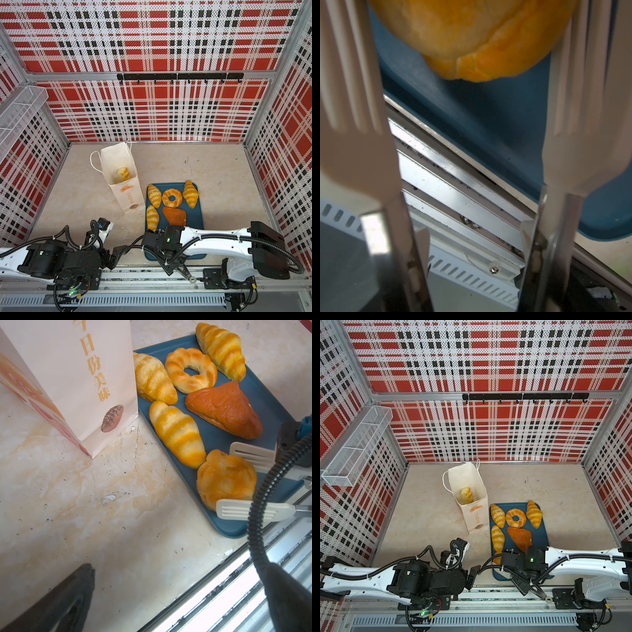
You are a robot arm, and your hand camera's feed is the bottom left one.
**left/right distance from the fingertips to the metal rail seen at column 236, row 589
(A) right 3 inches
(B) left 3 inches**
A

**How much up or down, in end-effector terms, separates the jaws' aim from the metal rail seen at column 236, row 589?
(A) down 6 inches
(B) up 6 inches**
A

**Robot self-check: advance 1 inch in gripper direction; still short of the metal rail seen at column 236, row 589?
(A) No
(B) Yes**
B

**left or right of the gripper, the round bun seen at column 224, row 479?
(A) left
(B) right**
B

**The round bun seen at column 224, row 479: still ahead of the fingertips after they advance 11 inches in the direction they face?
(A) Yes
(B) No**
B

